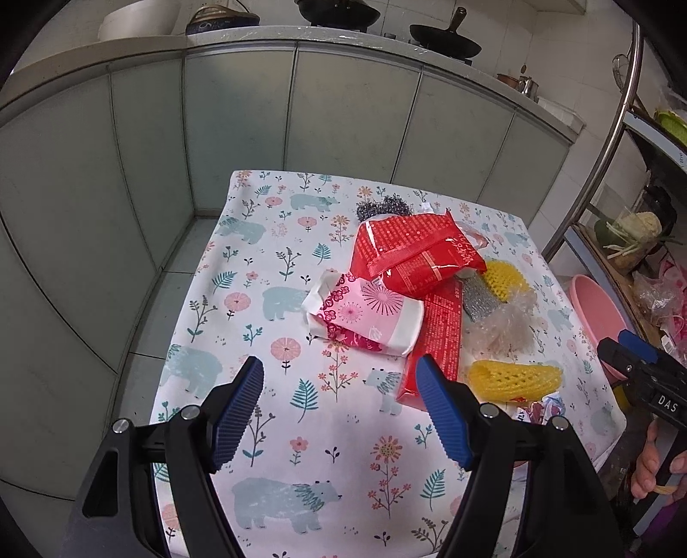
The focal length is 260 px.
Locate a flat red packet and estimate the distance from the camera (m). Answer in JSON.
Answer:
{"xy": [436, 339], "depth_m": 0.198}

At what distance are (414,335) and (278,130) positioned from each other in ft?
2.782

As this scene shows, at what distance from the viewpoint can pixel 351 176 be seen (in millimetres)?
908

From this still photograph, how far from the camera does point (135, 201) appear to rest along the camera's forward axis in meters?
0.527

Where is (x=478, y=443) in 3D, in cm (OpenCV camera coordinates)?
(4.0, 4.5, 6.2)

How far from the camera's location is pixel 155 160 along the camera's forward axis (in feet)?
1.878

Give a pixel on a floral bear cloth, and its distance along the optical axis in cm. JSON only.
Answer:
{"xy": [275, 434], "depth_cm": 15.4}

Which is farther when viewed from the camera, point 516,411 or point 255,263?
point 255,263

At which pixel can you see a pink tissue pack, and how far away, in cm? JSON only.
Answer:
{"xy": [365, 318], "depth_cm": 18.3}

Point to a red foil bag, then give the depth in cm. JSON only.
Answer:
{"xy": [412, 253], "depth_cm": 21.2}

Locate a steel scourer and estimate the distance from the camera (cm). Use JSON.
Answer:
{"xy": [384, 206], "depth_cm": 29.3}

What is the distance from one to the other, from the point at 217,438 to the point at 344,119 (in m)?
0.911

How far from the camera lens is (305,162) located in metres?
0.854

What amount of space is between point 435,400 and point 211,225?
1.112 meters

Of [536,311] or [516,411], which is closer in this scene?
[516,411]

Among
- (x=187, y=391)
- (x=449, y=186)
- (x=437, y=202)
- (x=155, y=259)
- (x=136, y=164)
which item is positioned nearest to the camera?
(x=187, y=391)

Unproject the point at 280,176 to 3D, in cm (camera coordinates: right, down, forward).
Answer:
(-9.0, -16.8, 35.2)

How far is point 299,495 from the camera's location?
5.06 inches

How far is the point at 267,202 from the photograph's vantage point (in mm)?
324

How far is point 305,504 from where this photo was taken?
124 mm

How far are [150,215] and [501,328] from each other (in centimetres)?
87.4

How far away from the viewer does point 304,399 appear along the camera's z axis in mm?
175
